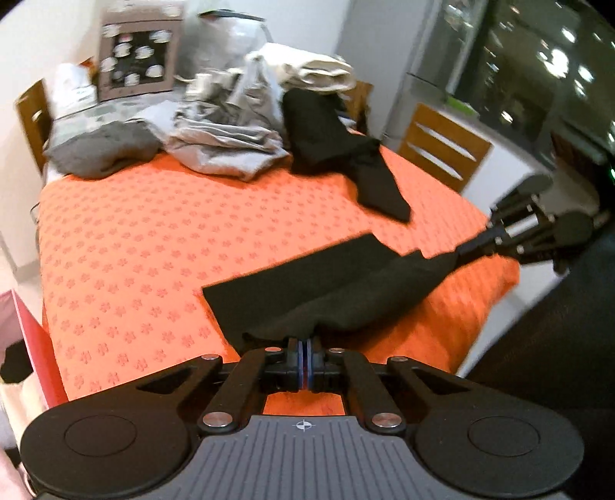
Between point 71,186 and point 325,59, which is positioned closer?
point 71,186

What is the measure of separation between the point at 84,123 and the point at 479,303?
35.84 inches

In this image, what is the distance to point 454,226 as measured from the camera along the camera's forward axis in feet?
1.59

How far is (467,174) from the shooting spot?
1.05 m

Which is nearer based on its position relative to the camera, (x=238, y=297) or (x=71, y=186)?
(x=238, y=297)

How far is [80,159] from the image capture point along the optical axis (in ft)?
1.05

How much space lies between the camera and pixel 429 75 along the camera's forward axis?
1.19 metres

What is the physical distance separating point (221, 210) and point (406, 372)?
0.32 m

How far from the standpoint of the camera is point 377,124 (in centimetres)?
133.9

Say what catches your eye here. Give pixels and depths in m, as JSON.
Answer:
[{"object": "orange counter", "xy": [154, 239], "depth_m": 0.286}]

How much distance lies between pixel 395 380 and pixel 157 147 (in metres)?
0.48

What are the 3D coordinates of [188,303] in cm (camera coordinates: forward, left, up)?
(24.3, 10.4, -3.4)

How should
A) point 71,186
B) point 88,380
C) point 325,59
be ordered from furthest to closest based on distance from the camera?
point 325,59 → point 71,186 → point 88,380

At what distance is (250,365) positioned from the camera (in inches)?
3.60

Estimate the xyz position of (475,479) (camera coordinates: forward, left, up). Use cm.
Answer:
(3.6, -3.4, -4.1)

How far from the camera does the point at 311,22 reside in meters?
1.08

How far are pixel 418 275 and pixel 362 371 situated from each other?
19.2 cm

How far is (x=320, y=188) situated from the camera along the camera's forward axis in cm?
45.2
